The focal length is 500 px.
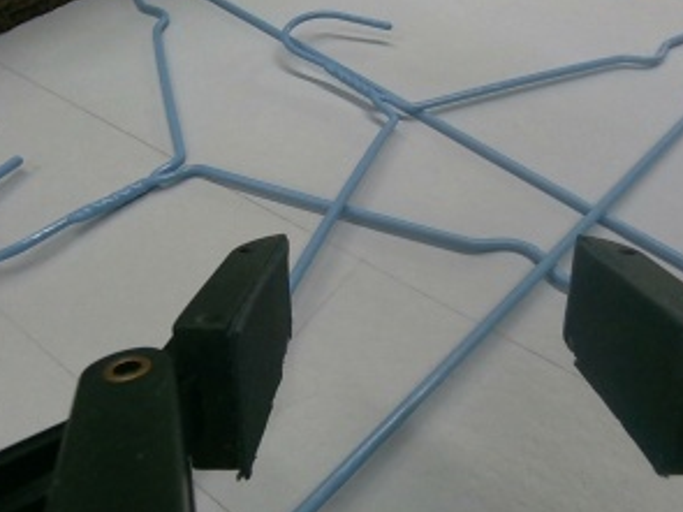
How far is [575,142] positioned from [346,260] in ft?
0.412

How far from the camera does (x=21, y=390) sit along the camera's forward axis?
17.2cm

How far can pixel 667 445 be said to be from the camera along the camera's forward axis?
0.227 feet

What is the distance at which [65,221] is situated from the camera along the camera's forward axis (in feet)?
0.694

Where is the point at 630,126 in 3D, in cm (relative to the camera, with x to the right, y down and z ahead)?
(14.1, -6.3, 23.1)

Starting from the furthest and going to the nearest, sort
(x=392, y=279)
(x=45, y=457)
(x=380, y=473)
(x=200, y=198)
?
(x=200, y=198) → (x=392, y=279) → (x=380, y=473) → (x=45, y=457)

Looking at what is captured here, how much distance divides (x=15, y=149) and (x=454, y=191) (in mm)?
209

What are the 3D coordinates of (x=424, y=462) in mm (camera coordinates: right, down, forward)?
(25, 60, 146)

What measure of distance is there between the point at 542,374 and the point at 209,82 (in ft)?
0.735

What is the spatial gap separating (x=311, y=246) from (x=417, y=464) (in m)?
0.089

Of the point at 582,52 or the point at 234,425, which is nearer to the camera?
the point at 234,425

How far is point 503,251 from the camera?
191 millimetres

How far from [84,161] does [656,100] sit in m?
0.282

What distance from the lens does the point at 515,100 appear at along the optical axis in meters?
0.249

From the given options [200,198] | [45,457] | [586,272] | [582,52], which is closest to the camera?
[45,457]

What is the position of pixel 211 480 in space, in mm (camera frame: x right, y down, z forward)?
(-37, 65, 148)

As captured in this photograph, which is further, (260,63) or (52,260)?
(260,63)

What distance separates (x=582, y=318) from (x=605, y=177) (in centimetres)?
14.7

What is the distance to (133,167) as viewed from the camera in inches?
9.36

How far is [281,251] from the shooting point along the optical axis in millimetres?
92

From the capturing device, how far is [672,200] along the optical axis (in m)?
0.200

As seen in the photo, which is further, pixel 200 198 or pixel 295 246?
pixel 200 198

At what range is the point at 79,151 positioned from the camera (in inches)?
9.74
